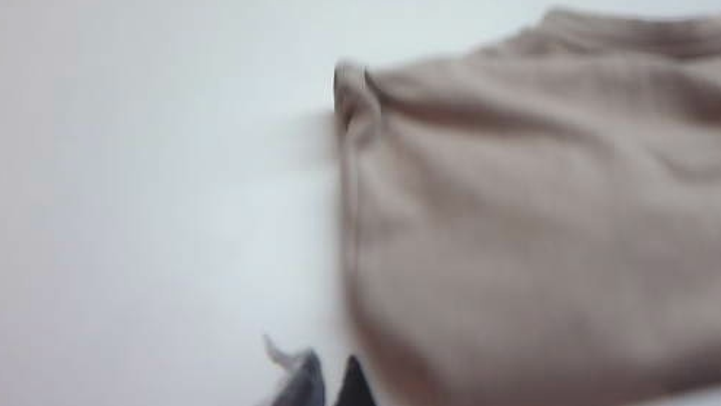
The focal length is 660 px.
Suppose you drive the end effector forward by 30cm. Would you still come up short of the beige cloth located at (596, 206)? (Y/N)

N.

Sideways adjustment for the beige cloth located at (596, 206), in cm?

Right: 11.1cm.

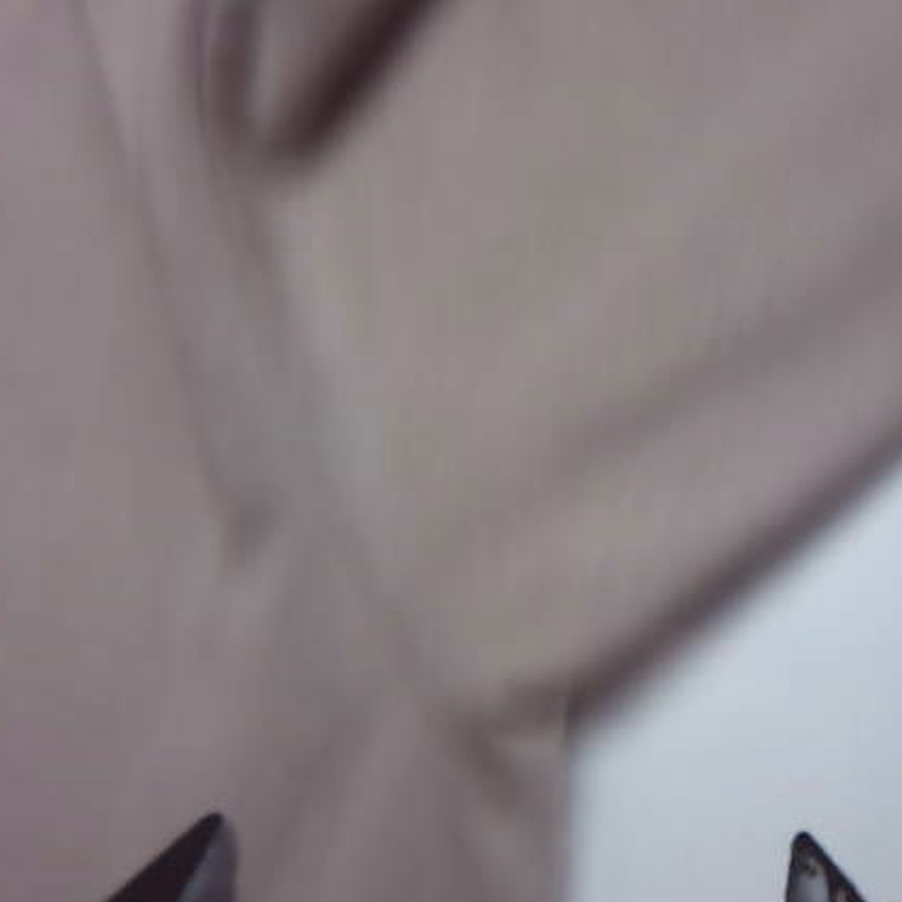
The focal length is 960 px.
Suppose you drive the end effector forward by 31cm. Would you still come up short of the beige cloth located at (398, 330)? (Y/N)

N.

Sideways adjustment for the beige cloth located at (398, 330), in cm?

Left: 3.7cm.

